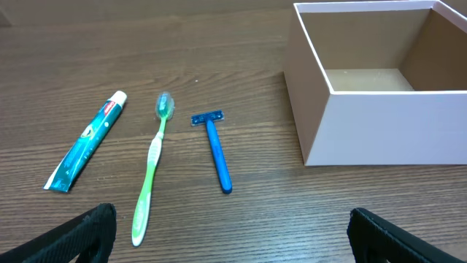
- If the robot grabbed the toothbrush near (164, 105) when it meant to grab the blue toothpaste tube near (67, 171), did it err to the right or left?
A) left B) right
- B
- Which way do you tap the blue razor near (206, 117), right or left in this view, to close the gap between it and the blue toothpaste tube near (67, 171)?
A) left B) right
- A
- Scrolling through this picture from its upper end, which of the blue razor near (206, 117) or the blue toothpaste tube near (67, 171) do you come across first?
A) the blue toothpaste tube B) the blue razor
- B
